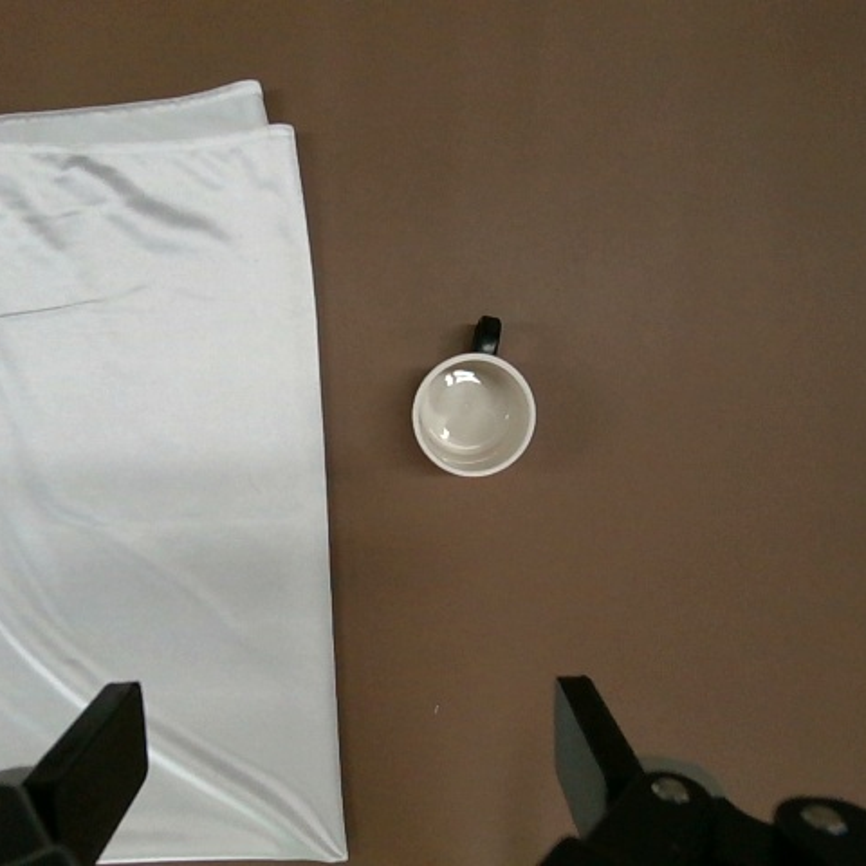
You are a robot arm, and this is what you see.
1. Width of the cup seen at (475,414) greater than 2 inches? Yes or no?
yes
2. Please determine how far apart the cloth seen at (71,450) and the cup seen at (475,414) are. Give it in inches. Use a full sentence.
The actual distance between the cloth seen at (71,450) and the cup seen at (475,414) is close to 14.5 inches.
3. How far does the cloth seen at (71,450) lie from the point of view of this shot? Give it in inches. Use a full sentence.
The range from the camera to the cloth seen at (71,450) is 24.9 inches.
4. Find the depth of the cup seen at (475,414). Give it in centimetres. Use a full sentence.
The distance between the lens and the cup seen at (475,414) is 62.0 centimetres.
